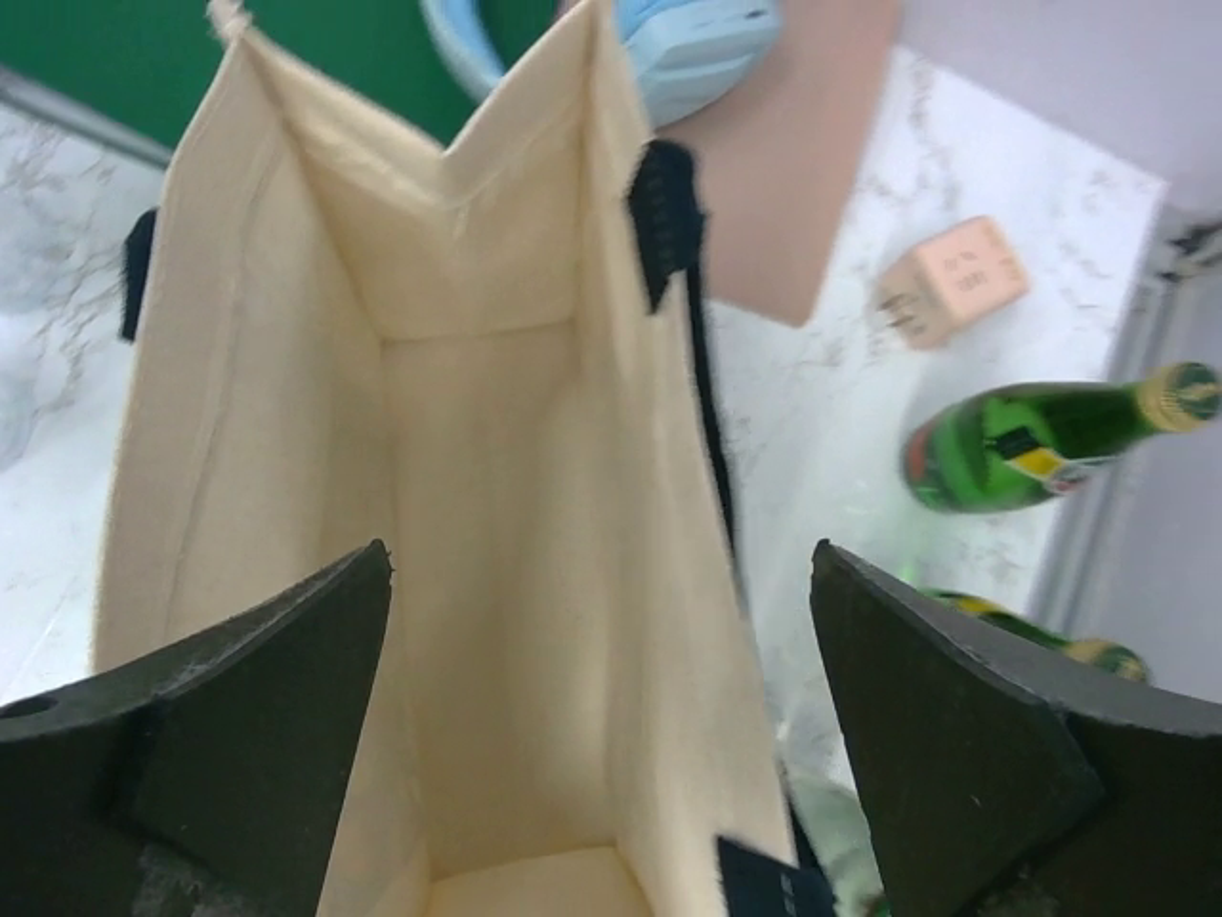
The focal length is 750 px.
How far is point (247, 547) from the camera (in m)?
0.229
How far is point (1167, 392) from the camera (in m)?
0.294
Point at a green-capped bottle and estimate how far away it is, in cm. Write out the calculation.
Pixel: (1012, 447)
Edge pixels: (1053, 385), (1074, 488)
Apparent size = √((1074 − 1053)² + (488 − 385)²) = 105 px
Actual size ≈ 5.2 cm
Distance from the camera = focal length × actual size ÷ apparent size = 750 × 5.2 ÷ 105 = 37.1 cm
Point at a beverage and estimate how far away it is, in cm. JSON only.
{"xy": [1114, 654], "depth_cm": 27.0}
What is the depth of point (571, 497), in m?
0.445
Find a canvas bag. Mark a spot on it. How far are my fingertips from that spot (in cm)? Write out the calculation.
Where the fingertips would meet: at (598, 564), depth ≈ 14.9 cm
Canvas bag: at (405, 344), depth ≈ 43.8 cm
Ahead = object depth − fingertip depth = 43.8 − 14.9 = 28.9 cm
Right of the fingertips ≈ -11.7 cm
Down from the fingertips ≈ -8.8 cm
Straight-line distance = √(ahead² + right² + down²) = √(28.9² + (-11.7)² + (-8.8)²) = 32.4 cm
